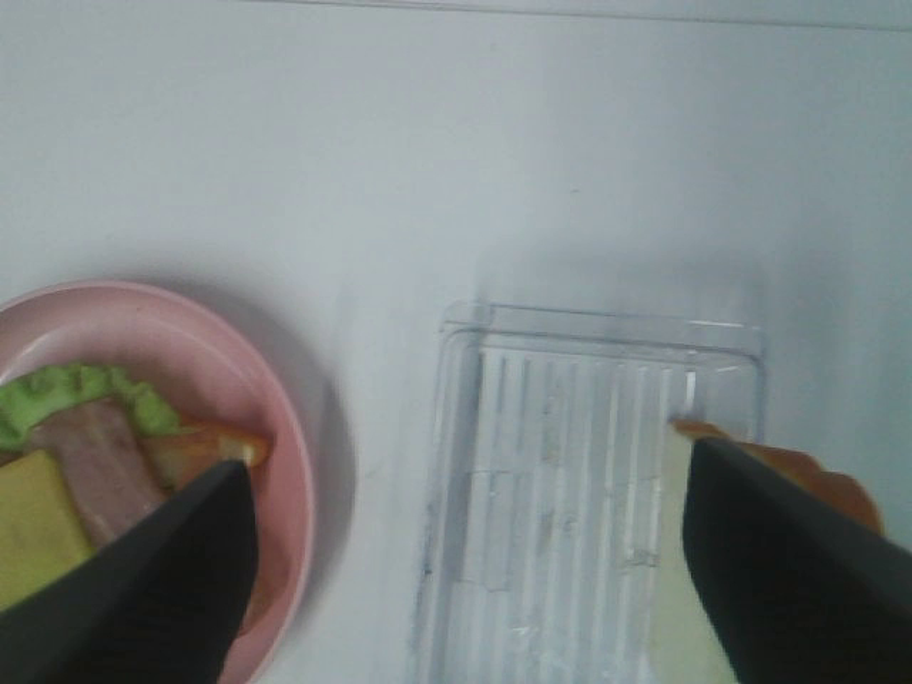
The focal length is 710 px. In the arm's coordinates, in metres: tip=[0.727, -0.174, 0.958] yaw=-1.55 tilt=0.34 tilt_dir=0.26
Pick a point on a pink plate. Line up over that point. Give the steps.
Pink plate: at (173, 342)
Spot straight below the gripper: (483, 367)
Gap right in the image ≈ -0.149 m
Gap up in the image ≈ 0.011 m
Image right, in the arm's axes = (cos(yaw), sin(yaw)) = (cos(-1.55), sin(-1.55)) = (0.021, -1.000)
Image up, in the arm's axes = (-sin(yaw), cos(yaw)) = (1.000, 0.021)
Move = gap right × image right + gap up × image up = -0.149 × (0.021, -1.000) + 0.011 × (1.000, 0.021) = (0.008, 0.149) m
Target = tip + move = (0.727, -0.174) + (0.008, 0.149) = (0.735, -0.025) m
Length of the move = √(0.008² + 0.149²) = 0.149 m
Already lined up (within 0.02 m)? 0.149 ≥ 0.02, so no
